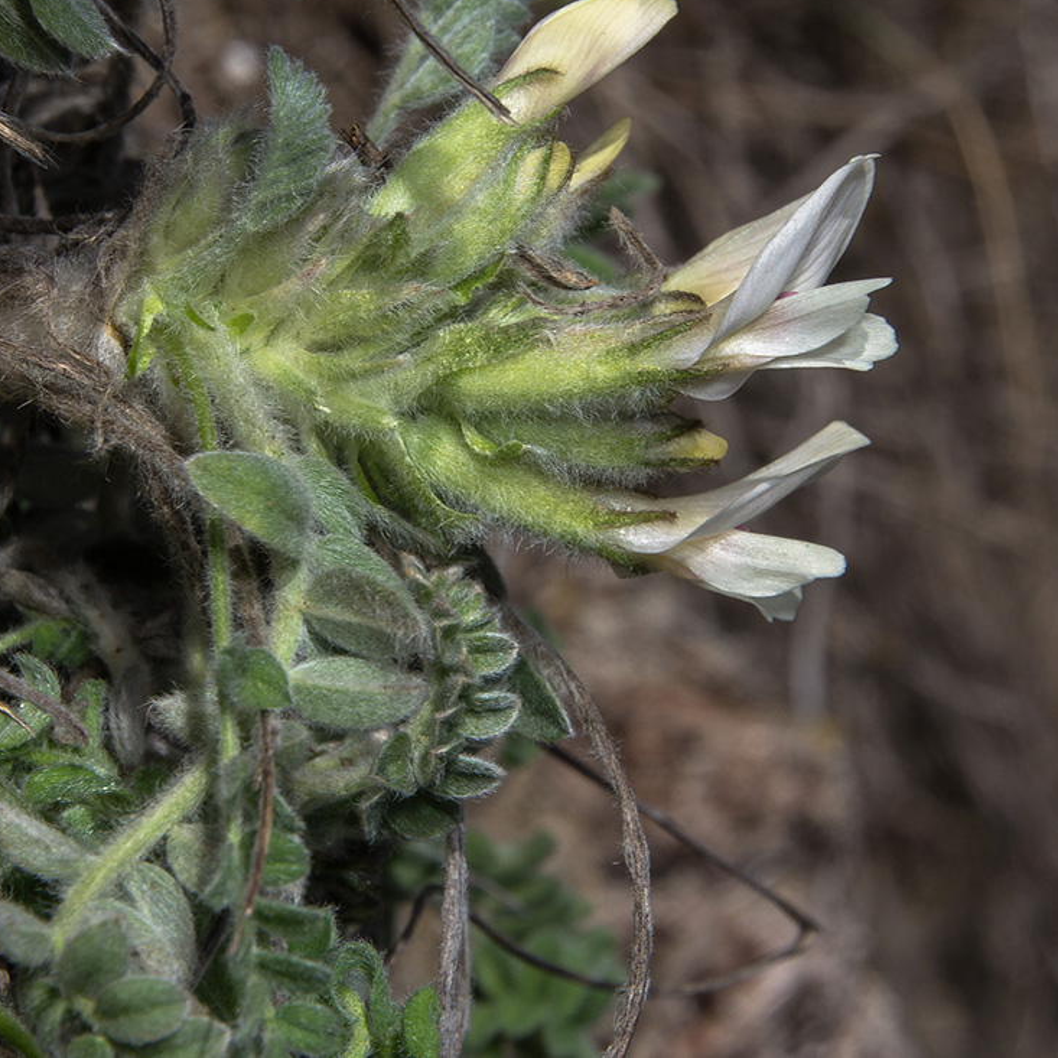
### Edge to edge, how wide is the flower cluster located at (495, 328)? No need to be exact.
approx. 3 cm

